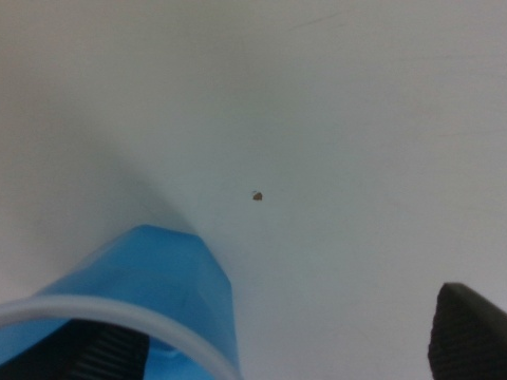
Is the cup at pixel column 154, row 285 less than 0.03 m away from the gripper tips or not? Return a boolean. false
